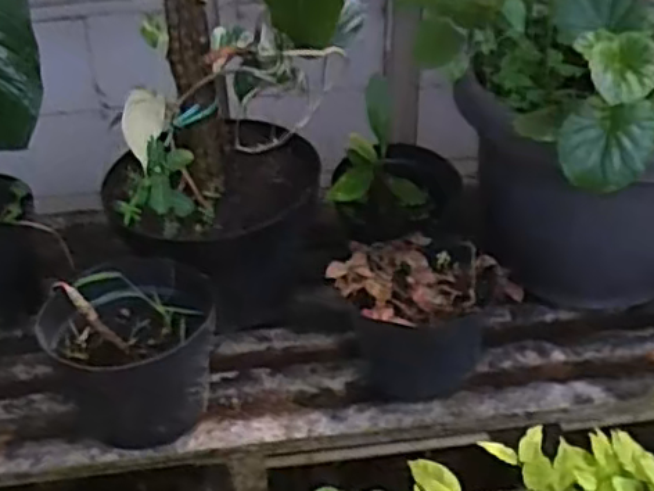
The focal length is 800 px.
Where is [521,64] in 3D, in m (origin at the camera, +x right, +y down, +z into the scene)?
(0.217, -0.202, 0.900)

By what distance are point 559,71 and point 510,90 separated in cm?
9.0

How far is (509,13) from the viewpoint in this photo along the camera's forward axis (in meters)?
0.856

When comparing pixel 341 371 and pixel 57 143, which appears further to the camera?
pixel 57 143

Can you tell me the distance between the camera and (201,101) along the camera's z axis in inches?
37.91

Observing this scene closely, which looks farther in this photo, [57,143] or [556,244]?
[57,143]

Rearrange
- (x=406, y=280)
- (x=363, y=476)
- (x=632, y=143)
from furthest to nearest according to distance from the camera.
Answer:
(x=363, y=476)
(x=406, y=280)
(x=632, y=143)

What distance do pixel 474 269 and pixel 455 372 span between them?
0.120 m

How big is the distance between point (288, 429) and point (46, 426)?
292mm

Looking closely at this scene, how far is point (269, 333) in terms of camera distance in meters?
1.037

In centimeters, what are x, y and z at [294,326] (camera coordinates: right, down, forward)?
(-4.2, 10.5, 104.2)

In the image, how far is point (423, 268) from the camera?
37.20 inches

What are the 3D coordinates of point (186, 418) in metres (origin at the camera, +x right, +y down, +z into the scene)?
(-0.154, 0.189, 0.874)

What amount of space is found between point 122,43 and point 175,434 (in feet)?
3.424

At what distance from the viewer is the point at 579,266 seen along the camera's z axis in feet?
3.401

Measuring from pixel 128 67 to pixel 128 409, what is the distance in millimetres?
1027

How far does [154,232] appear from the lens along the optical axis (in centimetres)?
93.0

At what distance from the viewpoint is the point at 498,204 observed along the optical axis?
3.325 feet

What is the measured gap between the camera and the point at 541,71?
3.191 feet

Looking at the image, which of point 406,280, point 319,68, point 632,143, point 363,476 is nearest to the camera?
point 632,143

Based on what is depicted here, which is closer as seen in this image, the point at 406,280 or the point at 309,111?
the point at 406,280

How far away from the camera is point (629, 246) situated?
101.1 centimetres

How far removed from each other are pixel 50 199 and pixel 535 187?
1.309 metres
